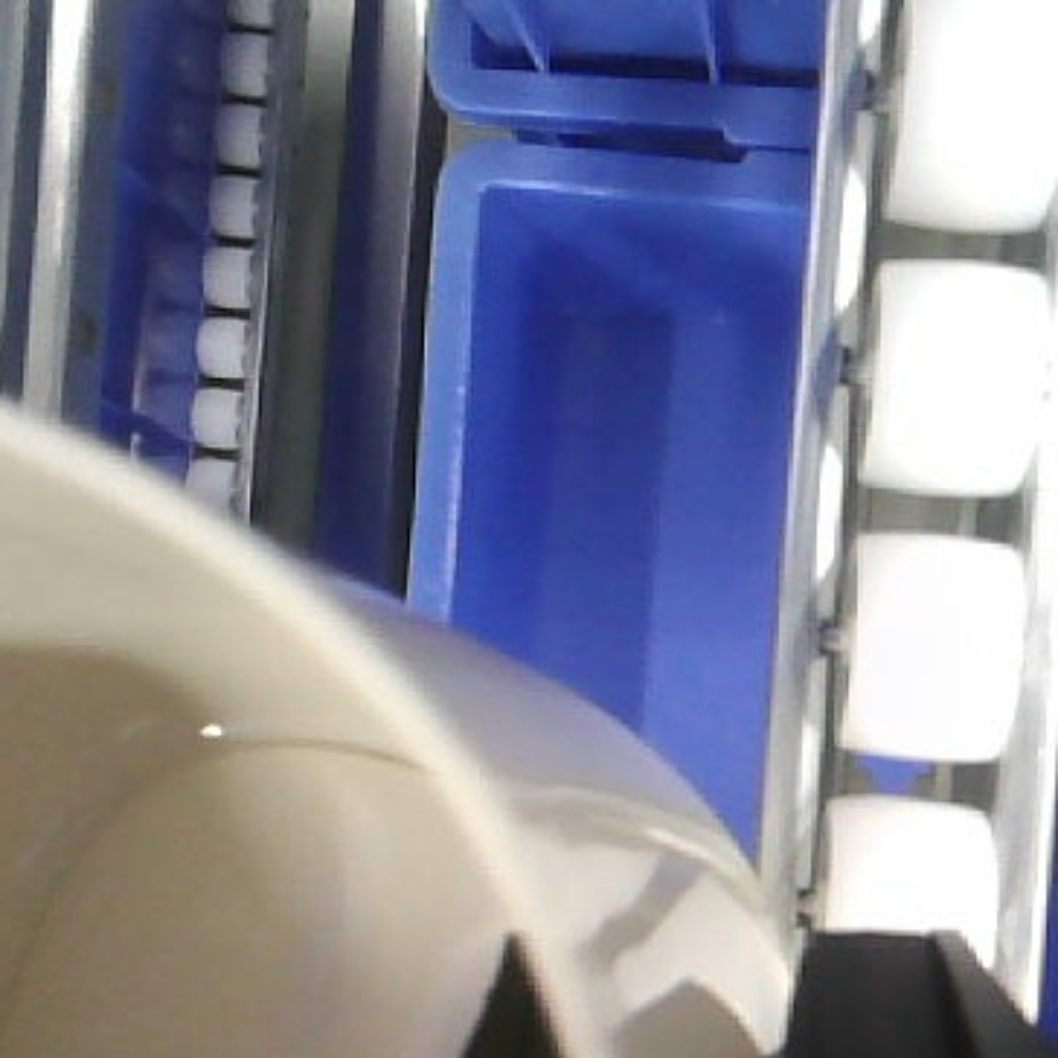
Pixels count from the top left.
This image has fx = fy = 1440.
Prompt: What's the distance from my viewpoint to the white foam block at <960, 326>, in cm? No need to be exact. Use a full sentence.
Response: The camera sees the white foam block at <960, 326> at a depth of 20 cm.

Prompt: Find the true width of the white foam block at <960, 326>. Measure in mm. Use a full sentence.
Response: The physical width of the white foam block at <960, 326> comes out to 24 mm.

